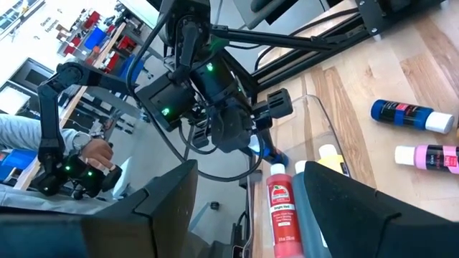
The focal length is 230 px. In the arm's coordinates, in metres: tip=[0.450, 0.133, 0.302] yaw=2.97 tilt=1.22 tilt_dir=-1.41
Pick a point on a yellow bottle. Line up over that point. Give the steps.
Yellow bottle: at (332, 160)
Going straight down, the gripper lands: below the image
Gap right in the image ~ -0.027 m
Gap up in the image ~ 0.150 m
Image right, in the arm's axes = (cos(yaw), sin(yaw)) = (cos(2.97), sin(2.97)) = (-0.985, 0.171)
Image up, in the arm's axes = (-sin(yaw), cos(yaw)) = (-0.171, -0.985)
Move = gap right * image right + gap up * image up = -0.027 * (-0.985, 0.171) + 0.150 * (-0.171, -0.985) = (0.001, -0.152) m
Target = tip + move = (0.450, 0.133) + (0.001, -0.152) = (0.451, -0.019) m
Length of the move = sqrt(0.001**2 + (-0.152)**2) = 0.152 m
Already lined up (within 0.02 m)? 0.152 >= 0.02, so no
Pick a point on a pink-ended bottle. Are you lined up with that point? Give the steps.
Pink-ended bottle: at (429, 157)
Going straight down, the gripper lands: below the image
Gap right in the image ~ 0.085 m
Gap up in the image ~ 0.114 m
Image right, in the arm's axes = (cos(yaw), sin(yaw)) = (cos(2.97), sin(2.97)) = (-0.985, 0.171)
Image up, in the arm's axes = (-sin(yaw), cos(yaw)) = (-0.171, -0.985)
Move = gap right * image right + gap up * image up = 0.085 * (-0.985, 0.171) + 0.114 * (-0.171, -0.985) = (-0.103, -0.098) m
Target = tip + move = (0.450, 0.133) + (-0.103, -0.098) = (0.347, 0.035) m
Length of the move = sqrt((-0.103)**2 + (-0.098)**2) = 0.142 m
Lined up (within 0.02 m)? 0.142 >= 0.02, so no
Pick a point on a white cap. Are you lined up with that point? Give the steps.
White cap: at (440, 120)
Going straight down, the gripper lands: below the image
Gap right in the image ~ 0.119 m
Gap up in the image ~ 0.160 m
Image right, in the arm's axes = (cos(yaw), sin(yaw)) = (cos(2.97), sin(2.97)) = (-0.985, 0.171)
Image up, in the arm's axes = (-sin(yaw), cos(yaw)) = (-0.171, -0.985)
Move = gap right * image right + gap up * image up = 0.119 * (-0.985, 0.171) + 0.160 * (-0.171, -0.985) = (-0.145, -0.137) m
Target = tip + move = (0.450, 0.133) + (-0.145, -0.137) = (0.305, -0.004) m
Length of the move = sqrt((-0.145)**2 + (-0.137)**2) = 0.199 m
Lined up (within 0.02 m)? 0.199 >= 0.02, so no
